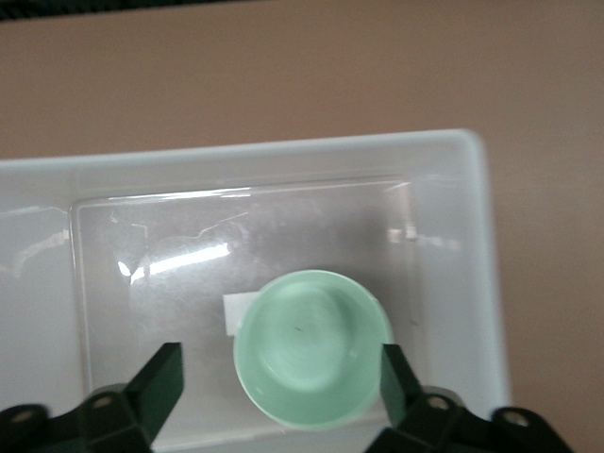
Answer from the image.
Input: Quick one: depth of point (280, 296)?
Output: 32.5 centimetres from the camera.
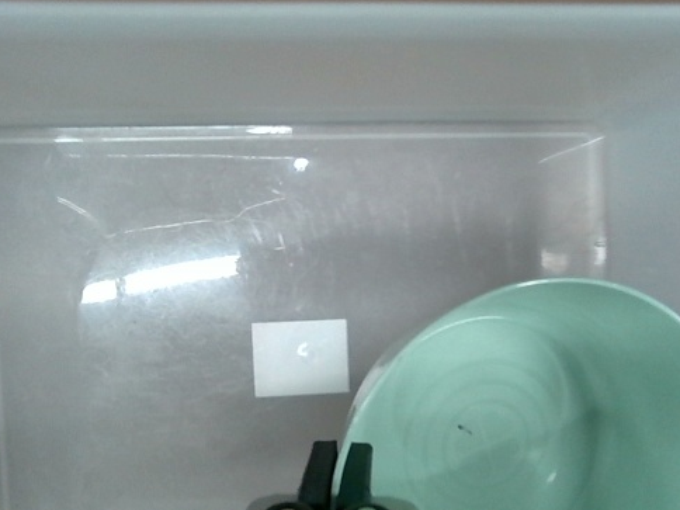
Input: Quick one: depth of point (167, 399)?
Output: 26.1 centimetres from the camera.
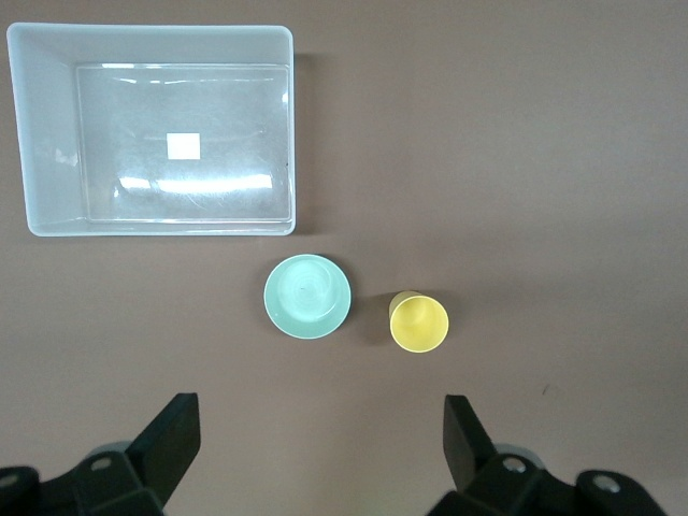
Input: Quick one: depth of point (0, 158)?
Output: 57.6 centimetres from the camera.
